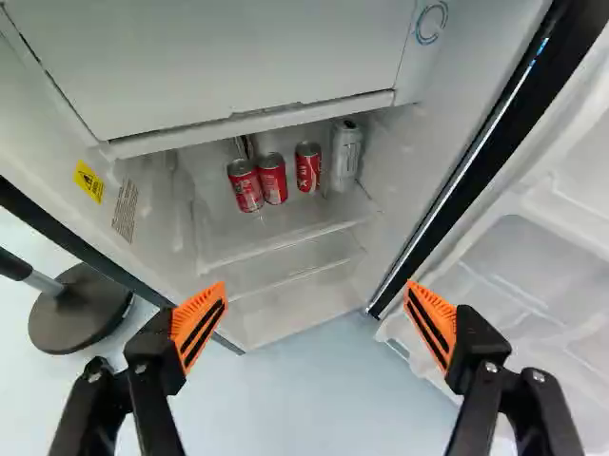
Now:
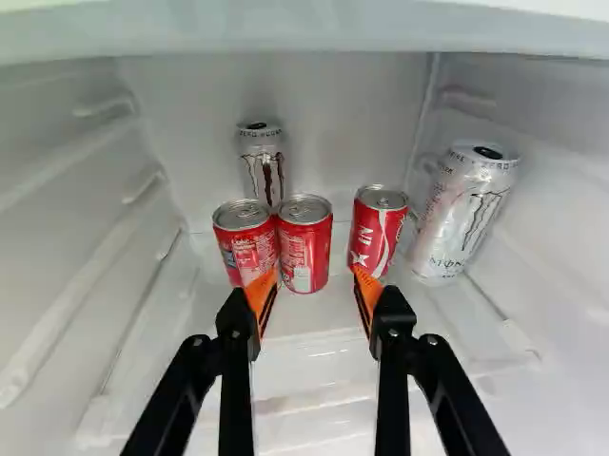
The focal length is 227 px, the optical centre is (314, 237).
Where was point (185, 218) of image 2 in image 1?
[191, 173]
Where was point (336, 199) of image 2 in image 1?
[286, 148]
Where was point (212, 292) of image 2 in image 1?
[217, 220]
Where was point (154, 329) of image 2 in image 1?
[201, 236]
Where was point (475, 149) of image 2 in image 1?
[344, 122]
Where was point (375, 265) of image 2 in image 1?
[310, 185]
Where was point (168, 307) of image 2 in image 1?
[202, 226]
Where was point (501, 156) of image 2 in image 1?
[355, 125]
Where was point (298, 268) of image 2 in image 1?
[272, 191]
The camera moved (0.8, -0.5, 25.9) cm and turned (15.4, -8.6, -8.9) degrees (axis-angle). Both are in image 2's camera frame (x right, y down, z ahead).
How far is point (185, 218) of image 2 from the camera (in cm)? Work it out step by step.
In image 1: (191, 173)
Lens distortion: small
Corrected for the turn = (191, 173) rotated by (-15.4, 8.6, 8.9) degrees = (242, 224)
Disparity in x = 242 - 185 = 57 px
Pixels from centre = 242 - 314 = -72 px
Depth = (focal length · move right - pixels from centre · move ahead) / disparity = (227 · 0.8 - (-72) · 25.9) / 57 = (181.6 - (-1864.8)) / 57 = 2046.4 / 57 = 35.9 cm
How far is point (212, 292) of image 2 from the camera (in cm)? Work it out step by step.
In image 1: (217, 220)
Lens distortion: small
Corrected for the turn = (217, 220) rotated by (-15.4, 8.6, 8.9) degrees = (254, 269)
Disparity in x = 254 - 212 = 42 px
Pixels from centre = 254 - 314 = -60 px
Depth = (focal length · move right - pixels from centre · move ahead) / disparity = (227 · 0.8 - (-60) · 25.9) / 42 = (181.6 - (-1554)) / 42 = 1735.6 / 42 = 41.3 cm
